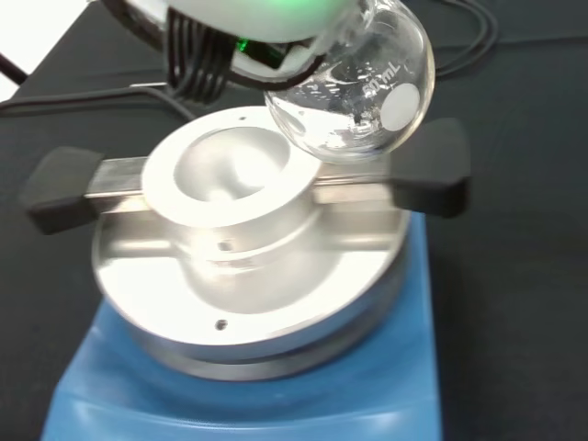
* **est. distance the spot at pixel (218, 202) to the round hollow located at (229, 174):** 15 mm
* **nearer of the round hollow located at (229, 174) and the spot at pixel (526, 62):** The round hollow located at (229, 174)
* **the spot at pixel (111, 248) depth from viewpoint:** 251 mm
* **sensor-to-spot at pixel (218, 202) distance:** 241 mm
